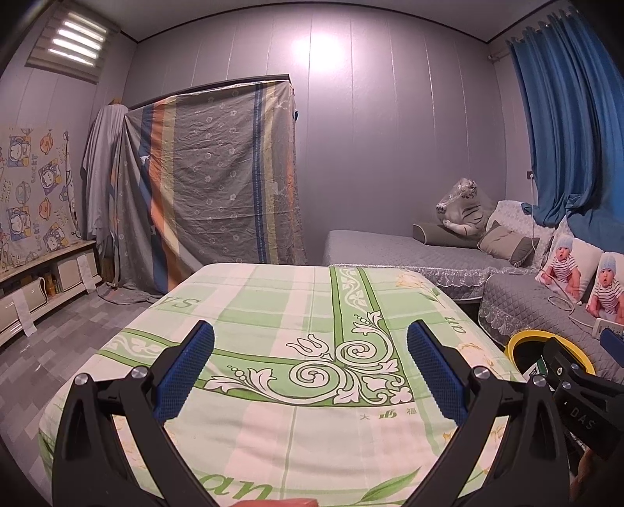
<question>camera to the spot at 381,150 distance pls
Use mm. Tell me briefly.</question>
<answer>The spot at 381,150 sits 1928 mm from the camera.</answer>
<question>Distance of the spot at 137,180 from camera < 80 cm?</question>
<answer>no</answer>
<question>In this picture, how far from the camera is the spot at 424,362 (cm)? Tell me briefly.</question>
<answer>In camera coordinates, the spot at 424,362 has a depth of 8.8 cm.</answer>
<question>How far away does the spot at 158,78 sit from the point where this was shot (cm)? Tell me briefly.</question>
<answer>The spot at 158,78 sits 171.3 cm from the camera.</answer>
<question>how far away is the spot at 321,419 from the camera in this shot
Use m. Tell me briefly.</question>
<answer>The distance from the camera to the spot at 321,419 is 0.223 m.</answer>
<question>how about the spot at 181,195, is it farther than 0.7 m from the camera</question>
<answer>yes</answer>
